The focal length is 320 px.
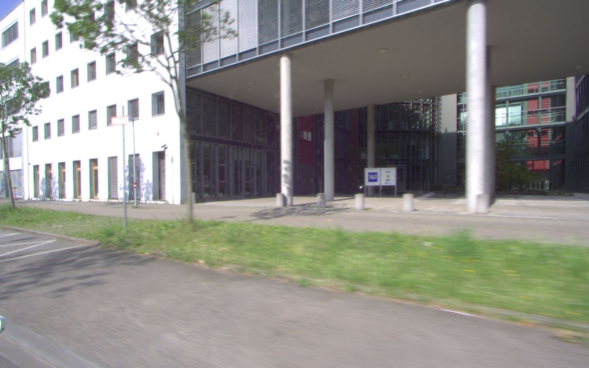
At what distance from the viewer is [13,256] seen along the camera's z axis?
711 centimetres

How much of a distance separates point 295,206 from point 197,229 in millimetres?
7879

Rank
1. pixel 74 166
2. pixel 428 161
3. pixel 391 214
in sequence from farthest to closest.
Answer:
pixel 428 161, pixel 74 166, pixel 391 214

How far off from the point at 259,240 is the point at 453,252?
3.72 metres

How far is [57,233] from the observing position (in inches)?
377

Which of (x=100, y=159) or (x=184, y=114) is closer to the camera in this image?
(x=184, y=114)

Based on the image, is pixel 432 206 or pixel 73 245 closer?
pixel 73 245

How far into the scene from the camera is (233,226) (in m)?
8.76

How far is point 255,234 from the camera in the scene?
7.55 meters

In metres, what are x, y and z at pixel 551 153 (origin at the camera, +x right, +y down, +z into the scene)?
(28.81, -3.34, 36.54)

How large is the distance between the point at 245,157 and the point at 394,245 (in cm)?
1988

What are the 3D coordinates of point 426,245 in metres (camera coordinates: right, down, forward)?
(2.42, 1.08, 5.94)

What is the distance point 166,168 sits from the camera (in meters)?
19.3

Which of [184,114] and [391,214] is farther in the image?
[391,214]

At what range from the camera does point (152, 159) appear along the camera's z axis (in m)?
20.2

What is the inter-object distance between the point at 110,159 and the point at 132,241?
61.7 feet

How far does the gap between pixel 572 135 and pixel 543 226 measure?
3637cm

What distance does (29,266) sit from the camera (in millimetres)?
6204

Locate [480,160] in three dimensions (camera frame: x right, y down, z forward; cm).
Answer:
(637, -77, 1119)

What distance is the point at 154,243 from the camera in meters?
7.32

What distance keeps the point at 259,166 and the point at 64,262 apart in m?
21.1

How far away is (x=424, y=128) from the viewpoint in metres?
42.3

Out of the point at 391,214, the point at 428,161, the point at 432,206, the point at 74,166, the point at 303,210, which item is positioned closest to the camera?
the point at 391,214
